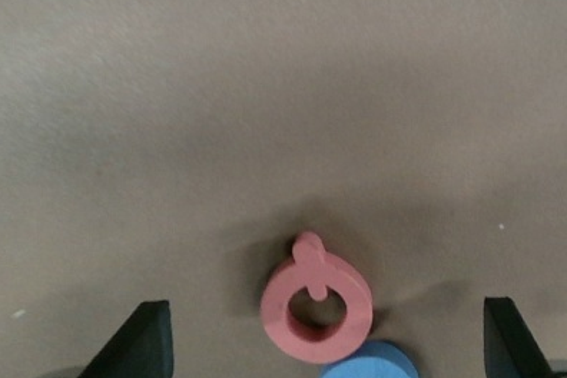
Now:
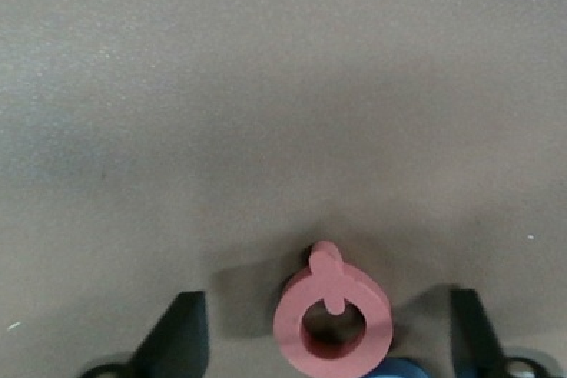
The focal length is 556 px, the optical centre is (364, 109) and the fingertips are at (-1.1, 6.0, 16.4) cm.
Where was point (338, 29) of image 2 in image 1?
[317, 33]
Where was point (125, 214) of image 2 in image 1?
[120, 208]
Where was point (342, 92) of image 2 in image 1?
[323, 91]
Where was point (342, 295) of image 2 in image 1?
[325, 283]
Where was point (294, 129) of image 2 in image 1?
[278, 127]
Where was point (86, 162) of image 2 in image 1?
[82, 160]
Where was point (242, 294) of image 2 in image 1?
[231, 281]
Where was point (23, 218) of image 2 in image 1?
[24, 213]
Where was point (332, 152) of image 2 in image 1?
[315, 147]
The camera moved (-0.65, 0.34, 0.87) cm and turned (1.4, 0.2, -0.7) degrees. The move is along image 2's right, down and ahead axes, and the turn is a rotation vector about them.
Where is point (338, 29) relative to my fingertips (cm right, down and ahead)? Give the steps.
In image 1: (317, 33)
Lens distortion: small
With the camera's turn undone = (317, 33) rotated by (-1.4, -0.2, 0.7) degrees = (316, 46)
Parallax in x = 316 - 338 = -22 px
Pixels from centre = 316 - 364 = -48 px
Depth = (focal length × move right - pixels from centre × move ahead) / parallax = (556 × (-0.65) - (-48) × 0.87) / (-22) = (-361.4 - (-41.76)) / (-22) = -319.64 / (-22) = 14.5 cm
Right of the camera = (x - centre x) × depth / focal length = (338 - 364) × 14.5 / 556 = -0.7 cm
Down from the camera = (y - centre y) × depth / focal length = (29 - 109) × 14.5 / 556 = -2.1 cm
From the fingertips = (right, down, depth) - fingertips = (-0.7, -2.1, 14.5) - (-1.1, 6.0, 16.4) = (0.4, -8.1, -1.9) cm
Would closing now pinch that exact spot? no
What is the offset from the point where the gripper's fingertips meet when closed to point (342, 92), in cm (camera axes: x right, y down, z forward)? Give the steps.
In image 1: (323, 91)
Lens distortion: small
With the camera's turn undone = (323, 91) rotated by (-1.4, -0.2, 0.7) degrees = (321, 104)
Parallax in x = 321 - 342 = -21 px
Pixels from centre = 321 - 364 = -43 px
Depth = (focal length × move right - pixels from centre × move ahead) / parallax = (556 × (-0.65) - (-43) × 0.87) / (-21) = (-361.4 - (-37.41)) / (-21) = -323.99 / (-21) = 15.4 cm
Right of the camera = (x - centre x) × depth / focal length = (342 - 364) × 15.4 / 556 = -0.6 cm
Down from the camera = (y - centre y) × depth / focal length = (92 - 109) × 15.4 / 556 = -0.5 cm
From the fingertips = (right, down, depth) - fingertips = (-0.6, -0.5, 15.4) - (-1.1, 6.0, 16.4) = (0.5, -6.5, -1.0) cm
Would closing now pinch that exact spot? no
